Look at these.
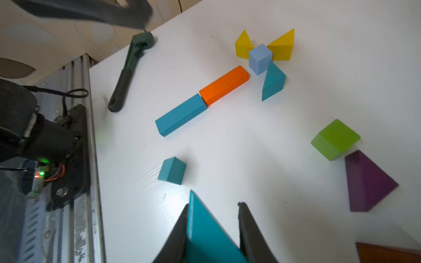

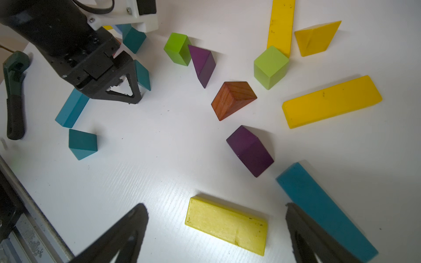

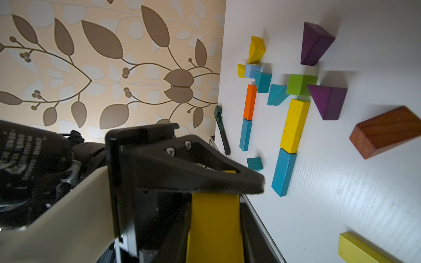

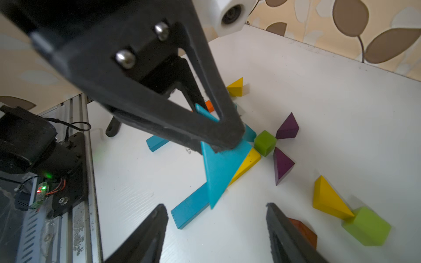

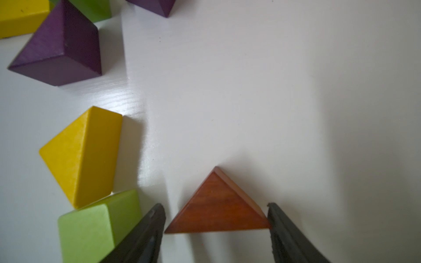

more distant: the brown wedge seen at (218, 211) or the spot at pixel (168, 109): spot at pixel (168, 109)
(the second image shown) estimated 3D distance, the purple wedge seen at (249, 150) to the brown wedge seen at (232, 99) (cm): 6.0
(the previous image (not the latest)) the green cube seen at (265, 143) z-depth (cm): 27.6
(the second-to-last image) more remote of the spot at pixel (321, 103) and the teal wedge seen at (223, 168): spot at pixel (321, 103)
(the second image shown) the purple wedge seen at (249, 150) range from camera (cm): 16.2
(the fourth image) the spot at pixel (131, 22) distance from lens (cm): 6.4
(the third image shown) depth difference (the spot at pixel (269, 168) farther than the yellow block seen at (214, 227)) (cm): 25.9
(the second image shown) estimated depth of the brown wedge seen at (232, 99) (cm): 17.8
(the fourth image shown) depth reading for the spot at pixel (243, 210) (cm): 24.2
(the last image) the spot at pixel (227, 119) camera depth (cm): 11.5
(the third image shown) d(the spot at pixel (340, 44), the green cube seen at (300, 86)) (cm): 6.4
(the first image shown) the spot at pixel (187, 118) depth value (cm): 25.6
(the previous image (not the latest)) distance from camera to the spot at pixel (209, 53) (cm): 7.8
